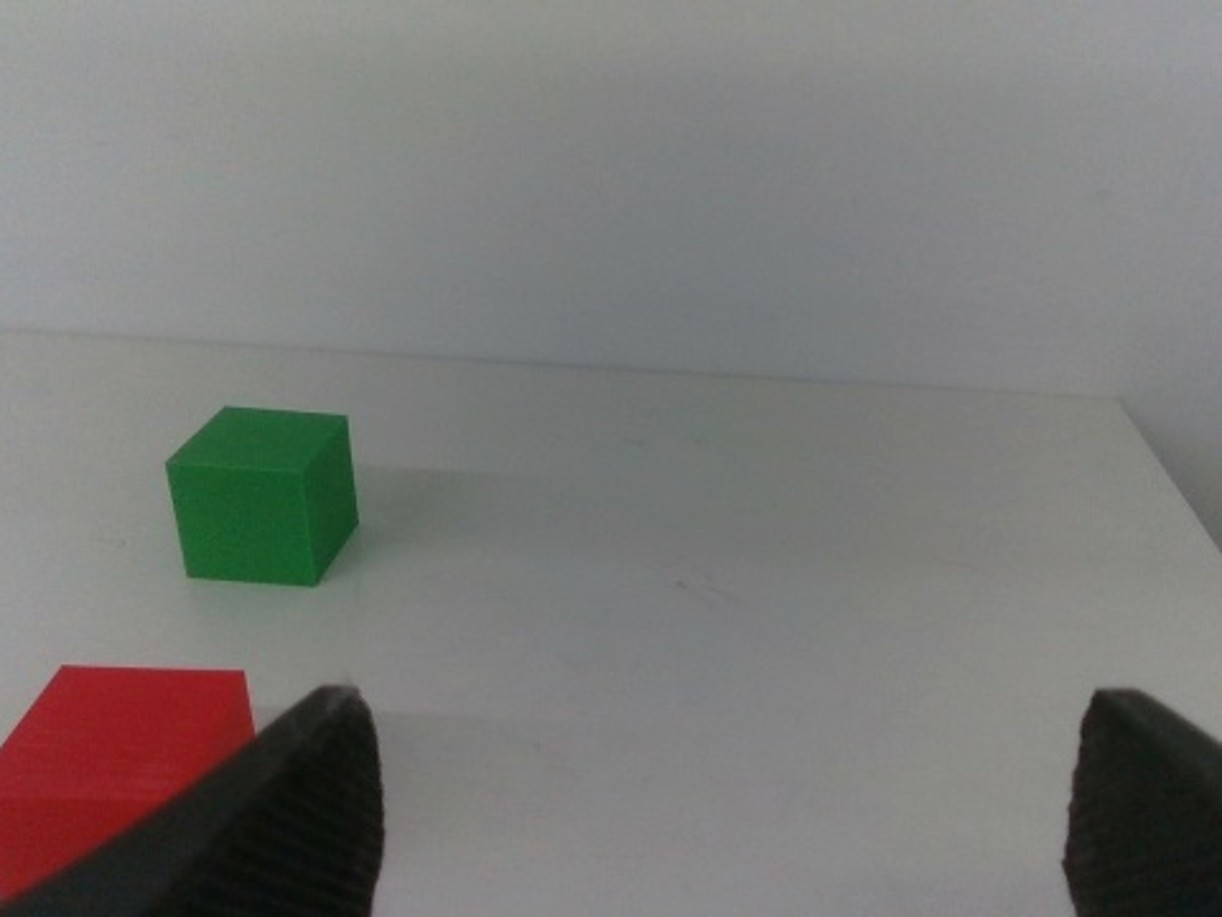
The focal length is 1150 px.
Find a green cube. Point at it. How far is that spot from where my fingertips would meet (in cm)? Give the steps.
Where the fingertips would meet: pixel (726, 775), depth ≈ 11.9 cm
Green cube: pixel (260, 497), depth ≈ 42.5 cm
Forward = object depth - fingertip depth = 42.5 - 11.9 = 30.6 cm
Right of the fingertips ≈ -15.3 cm
Down from the fingertips ≈ -2.0 cm
Total distance = sqrt(forward^2 + right^2 + down^2) = sqrt(30.6^2 + (-15.3)^2 + (-2.0)^2) = 34.3 cm
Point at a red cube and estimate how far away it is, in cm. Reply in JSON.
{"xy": [100, 780], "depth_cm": 27.0}
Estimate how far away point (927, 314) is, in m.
0.629
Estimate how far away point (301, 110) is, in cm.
59.9
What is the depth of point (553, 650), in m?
0.411
